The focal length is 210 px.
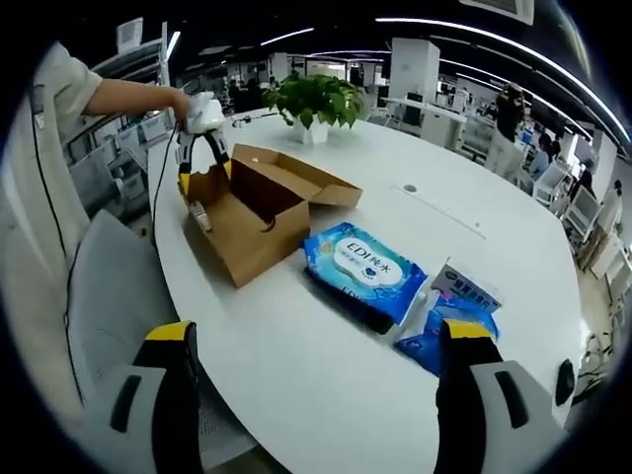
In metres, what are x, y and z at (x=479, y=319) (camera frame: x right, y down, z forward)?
(0.205, 0.109, 0.187)

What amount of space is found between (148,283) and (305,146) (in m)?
0.689

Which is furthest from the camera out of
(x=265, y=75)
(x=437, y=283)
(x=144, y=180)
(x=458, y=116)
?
(x=265, y=75)

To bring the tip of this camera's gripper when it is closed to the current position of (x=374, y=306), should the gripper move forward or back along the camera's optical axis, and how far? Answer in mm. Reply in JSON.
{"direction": "forward", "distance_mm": 104}

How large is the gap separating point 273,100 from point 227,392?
0.850 m

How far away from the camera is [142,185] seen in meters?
1.773

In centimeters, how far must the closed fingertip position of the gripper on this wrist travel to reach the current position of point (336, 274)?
14.8

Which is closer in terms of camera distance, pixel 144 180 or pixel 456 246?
pixel 456 246

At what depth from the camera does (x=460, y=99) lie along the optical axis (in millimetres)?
3271

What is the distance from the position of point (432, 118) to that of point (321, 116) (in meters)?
2.685

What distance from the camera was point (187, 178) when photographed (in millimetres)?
349

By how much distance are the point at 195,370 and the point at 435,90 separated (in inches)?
236.39

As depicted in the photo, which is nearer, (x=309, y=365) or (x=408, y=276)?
(x=309, y=365)

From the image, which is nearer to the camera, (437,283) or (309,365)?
(309,365)

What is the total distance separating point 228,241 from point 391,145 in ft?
2.453

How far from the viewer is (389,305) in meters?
0.231

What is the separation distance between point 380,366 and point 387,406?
2.22 inches

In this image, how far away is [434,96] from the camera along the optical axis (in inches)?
148.55

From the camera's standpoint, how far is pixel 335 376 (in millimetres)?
209

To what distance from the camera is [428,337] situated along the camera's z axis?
0.200 meters

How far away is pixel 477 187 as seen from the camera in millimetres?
560

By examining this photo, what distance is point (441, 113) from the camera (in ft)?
7.252

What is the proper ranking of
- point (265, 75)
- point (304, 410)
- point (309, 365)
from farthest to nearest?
point (265, 75) → point (309, 365) → point (304, 410)

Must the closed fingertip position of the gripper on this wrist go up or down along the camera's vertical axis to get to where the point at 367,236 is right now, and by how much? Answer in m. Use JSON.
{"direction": "up", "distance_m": 0.051}

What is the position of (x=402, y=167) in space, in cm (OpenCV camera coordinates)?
(28.2, -21.9, 62.5)

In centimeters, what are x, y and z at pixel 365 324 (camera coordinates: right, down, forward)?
(6.6, 12.4, 25.9)

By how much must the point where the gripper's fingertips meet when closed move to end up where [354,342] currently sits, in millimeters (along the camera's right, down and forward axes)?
(37, 86, 115)
